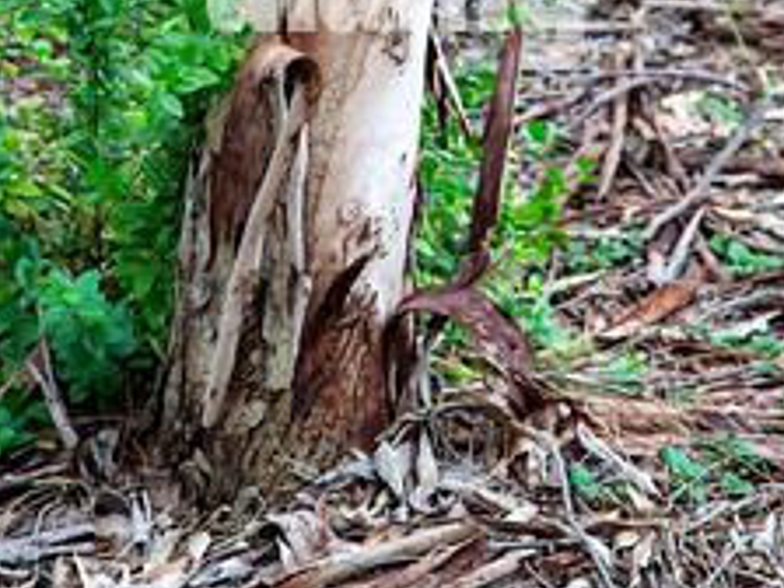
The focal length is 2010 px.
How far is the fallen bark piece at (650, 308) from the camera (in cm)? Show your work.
Opposite edges: (607, 340), (698, 278)
Actual span ≈ 27.0 cm
Span in the image = √((698 - 607)² + (340 - 278)²) = 110 px
Distance from the camera = focal length · actual span / span in the image = 2010 · 27.0 / 110 = 493.4 cm
